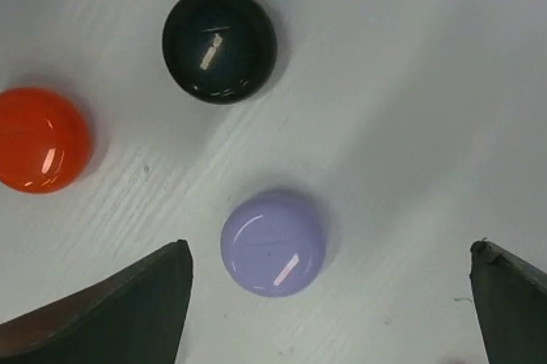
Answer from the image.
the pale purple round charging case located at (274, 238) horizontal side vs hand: left
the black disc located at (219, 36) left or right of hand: left
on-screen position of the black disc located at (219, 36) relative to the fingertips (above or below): above
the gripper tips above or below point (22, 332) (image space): above
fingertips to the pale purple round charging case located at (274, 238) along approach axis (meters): 0.048
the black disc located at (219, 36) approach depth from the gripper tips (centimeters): 10.3
